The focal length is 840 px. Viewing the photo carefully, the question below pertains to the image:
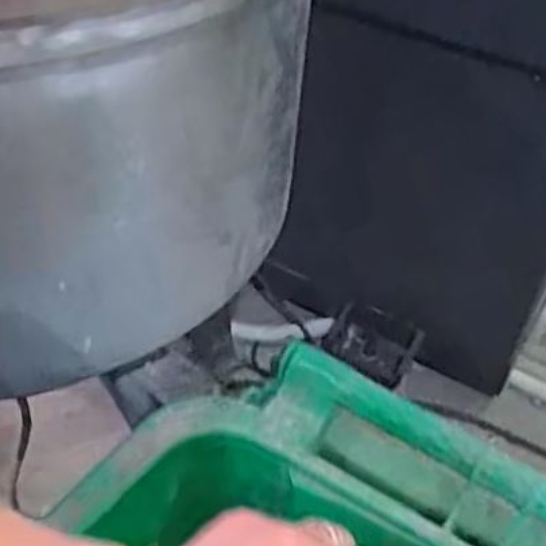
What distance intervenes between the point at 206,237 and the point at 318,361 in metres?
0.138

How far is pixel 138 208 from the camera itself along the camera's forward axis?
1.908ft

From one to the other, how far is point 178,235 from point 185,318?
10.0 centimetres

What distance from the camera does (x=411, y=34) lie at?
1.126 metres

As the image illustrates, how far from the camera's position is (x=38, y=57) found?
1.509ft

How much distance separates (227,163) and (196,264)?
0.294 ft

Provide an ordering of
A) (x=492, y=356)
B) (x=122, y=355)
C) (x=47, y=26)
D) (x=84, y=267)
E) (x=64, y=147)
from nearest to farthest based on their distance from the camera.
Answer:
(x=47, y=26)
(x=64, y=147)
(x=84, y=267)
(x=122, y=355)
(x=492, y=356)

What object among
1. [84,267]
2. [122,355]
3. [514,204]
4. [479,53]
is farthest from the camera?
[514,204]

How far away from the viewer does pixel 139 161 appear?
1.829 ft

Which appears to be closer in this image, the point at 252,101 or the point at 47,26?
the point at 47,26

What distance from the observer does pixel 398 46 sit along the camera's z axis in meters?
1.141

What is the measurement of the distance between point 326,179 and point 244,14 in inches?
31.79

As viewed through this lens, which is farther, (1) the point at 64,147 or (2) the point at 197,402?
(2) the point at 197,402

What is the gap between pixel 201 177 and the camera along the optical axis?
24.08 inches

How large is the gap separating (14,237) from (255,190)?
217 millimetres

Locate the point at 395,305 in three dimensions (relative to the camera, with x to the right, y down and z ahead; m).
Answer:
(0.210, 0.055, 1.464)

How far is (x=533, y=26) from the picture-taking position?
1.080 metres

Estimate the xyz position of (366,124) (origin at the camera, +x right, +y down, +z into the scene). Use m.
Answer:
(0.137, -0.221, 1.254)

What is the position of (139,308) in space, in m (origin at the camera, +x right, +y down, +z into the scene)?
(-0.104, 0.027, 0.644)

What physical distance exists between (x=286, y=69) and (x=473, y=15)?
1.735 ft

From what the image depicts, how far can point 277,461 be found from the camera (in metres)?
0.562

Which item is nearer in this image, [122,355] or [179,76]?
[179,76]

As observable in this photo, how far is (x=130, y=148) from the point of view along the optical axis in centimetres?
54.7
